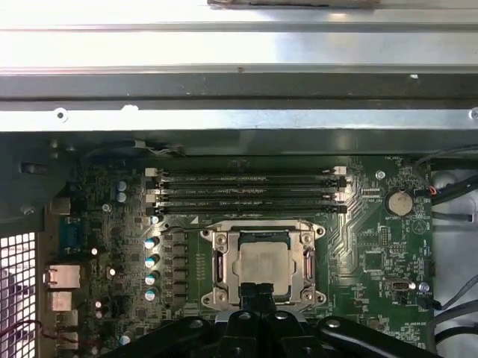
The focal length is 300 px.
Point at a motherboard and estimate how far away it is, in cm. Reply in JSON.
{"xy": [166, 234], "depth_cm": 24.3}
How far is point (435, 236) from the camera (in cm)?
26.1
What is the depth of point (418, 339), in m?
0.24
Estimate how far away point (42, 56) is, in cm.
26.9
